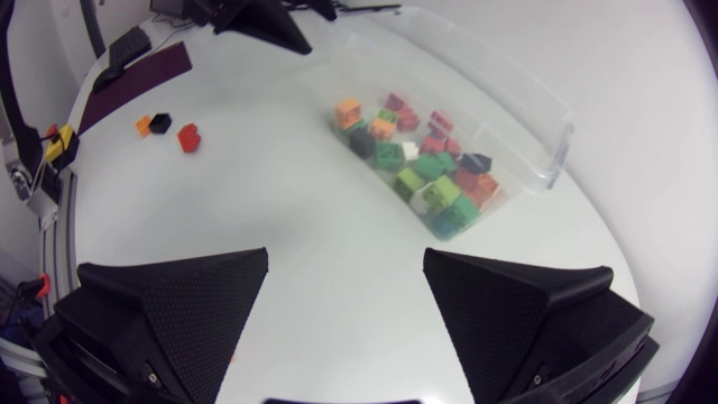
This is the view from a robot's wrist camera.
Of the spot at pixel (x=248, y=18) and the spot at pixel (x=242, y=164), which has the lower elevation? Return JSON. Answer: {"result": "spot at pixel (x=242, y=164)"}
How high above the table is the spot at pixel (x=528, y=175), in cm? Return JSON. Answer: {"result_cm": 17.3}
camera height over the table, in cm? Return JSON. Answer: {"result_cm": 27.1}
